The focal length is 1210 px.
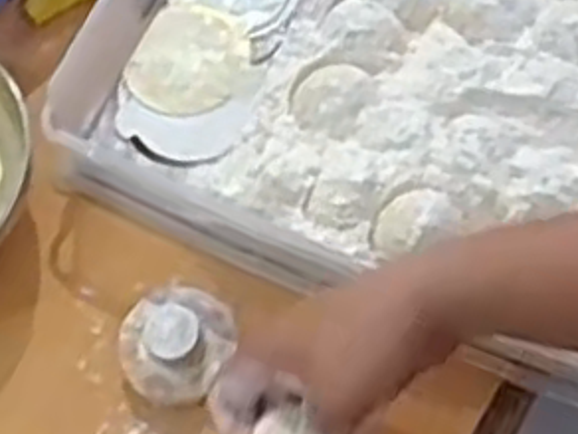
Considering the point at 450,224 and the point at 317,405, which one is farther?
the point at 450,224

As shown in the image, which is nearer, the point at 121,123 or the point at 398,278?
the point at 398,278

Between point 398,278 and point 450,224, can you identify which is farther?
point 450,224

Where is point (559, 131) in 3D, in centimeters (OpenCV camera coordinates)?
(15.2, -4.8, 68.7)

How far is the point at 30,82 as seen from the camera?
75.4 cm

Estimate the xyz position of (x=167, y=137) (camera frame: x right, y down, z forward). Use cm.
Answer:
(-7.1, -4.6, 70.3)

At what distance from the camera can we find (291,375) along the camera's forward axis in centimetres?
54.7

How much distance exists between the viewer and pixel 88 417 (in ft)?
2.19

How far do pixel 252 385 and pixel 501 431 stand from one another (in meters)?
0.17

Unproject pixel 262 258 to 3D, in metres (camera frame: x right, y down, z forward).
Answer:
(-0.015, 0.023, 0.692)

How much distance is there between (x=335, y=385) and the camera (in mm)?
514

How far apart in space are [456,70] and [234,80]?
12.9cm

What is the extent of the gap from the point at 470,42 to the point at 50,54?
10.23 inches

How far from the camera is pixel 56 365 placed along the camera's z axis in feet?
2.23

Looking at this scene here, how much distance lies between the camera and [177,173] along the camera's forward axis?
69.3 centimetres

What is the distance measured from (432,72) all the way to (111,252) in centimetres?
21.3

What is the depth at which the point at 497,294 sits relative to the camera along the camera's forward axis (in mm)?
499

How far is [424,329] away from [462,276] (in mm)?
29

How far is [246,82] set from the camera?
71.2 cm

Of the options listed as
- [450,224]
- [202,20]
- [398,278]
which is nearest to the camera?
[398,278]

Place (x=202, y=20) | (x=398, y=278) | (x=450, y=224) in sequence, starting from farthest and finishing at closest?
(x=202, y=20) > (x=450, y=224) > (x=398, y=278)

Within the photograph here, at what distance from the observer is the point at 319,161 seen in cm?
67.7

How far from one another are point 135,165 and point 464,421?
0.747ft
